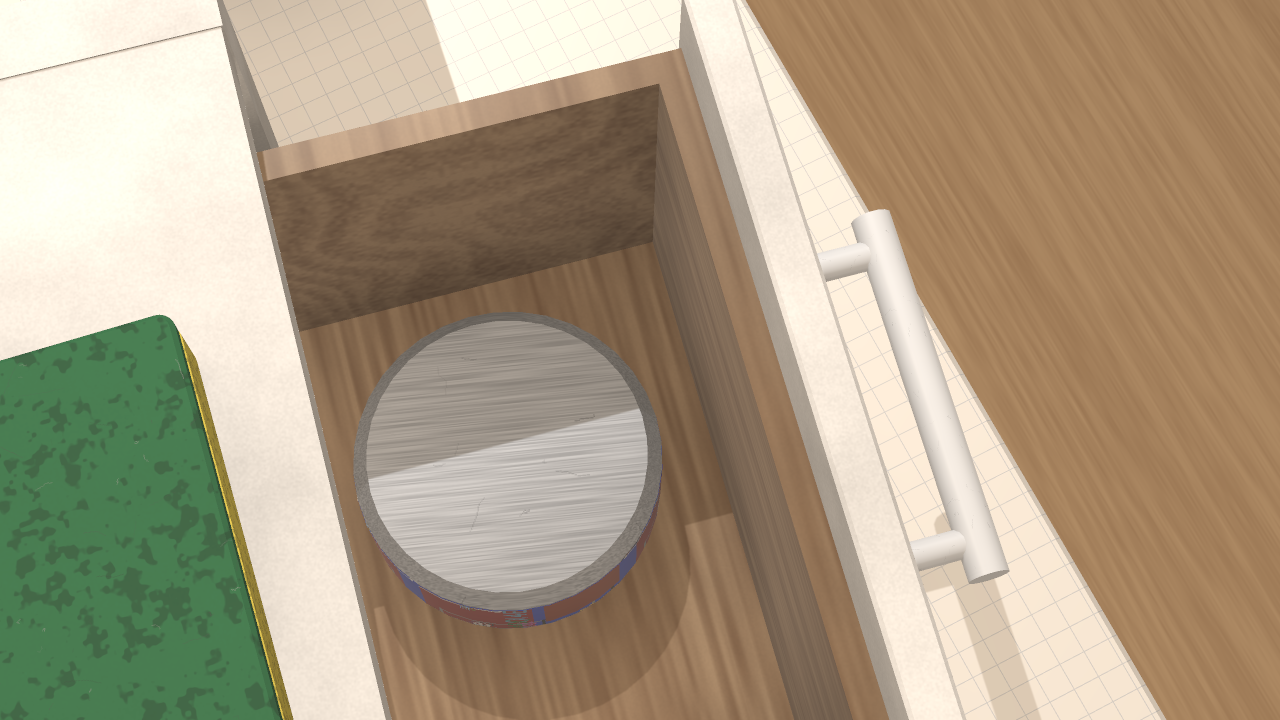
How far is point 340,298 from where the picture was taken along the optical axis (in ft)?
2.00

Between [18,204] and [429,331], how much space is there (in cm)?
17.6

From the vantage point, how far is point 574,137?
54.6 cm

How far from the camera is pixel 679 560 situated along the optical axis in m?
0.60

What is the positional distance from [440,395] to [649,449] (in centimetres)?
6.0

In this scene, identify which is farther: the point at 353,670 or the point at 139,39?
the point at 139,39

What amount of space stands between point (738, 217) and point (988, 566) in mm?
109

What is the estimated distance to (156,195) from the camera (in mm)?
469

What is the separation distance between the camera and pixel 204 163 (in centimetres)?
47.2

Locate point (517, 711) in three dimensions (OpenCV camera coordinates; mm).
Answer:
(-34, 98, 591)

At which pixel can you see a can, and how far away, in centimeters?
(509, 469), 57.7 centimeters

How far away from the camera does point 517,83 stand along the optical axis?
0.67 metres

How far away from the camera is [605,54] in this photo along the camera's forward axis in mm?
676

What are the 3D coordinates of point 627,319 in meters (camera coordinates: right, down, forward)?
(-0.004, -0.012, 0.627)

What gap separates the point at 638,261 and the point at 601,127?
9.3 cm

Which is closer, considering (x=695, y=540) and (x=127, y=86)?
(x=127, y=86)

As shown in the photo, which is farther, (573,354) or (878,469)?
(573,354)

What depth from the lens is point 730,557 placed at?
605 mm
